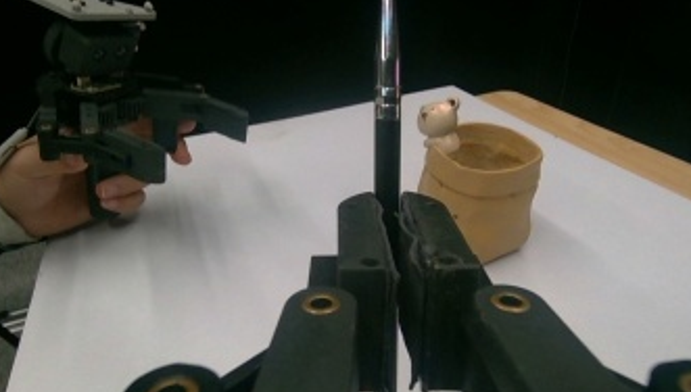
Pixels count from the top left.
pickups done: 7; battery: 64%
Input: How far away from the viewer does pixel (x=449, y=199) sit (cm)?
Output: 30.0
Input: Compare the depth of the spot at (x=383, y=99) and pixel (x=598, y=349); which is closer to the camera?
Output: spot at (x=383, y=99)
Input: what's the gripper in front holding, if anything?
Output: a thin black and silver stick
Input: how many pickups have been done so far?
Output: 7 pickups
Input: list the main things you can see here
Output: two grippers, a hand, a thin stick, a tan pot with a bear figure, a white table surface
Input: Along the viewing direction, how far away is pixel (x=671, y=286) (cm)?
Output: 29.1
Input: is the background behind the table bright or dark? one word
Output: dark
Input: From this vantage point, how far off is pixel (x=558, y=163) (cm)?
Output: 44.1
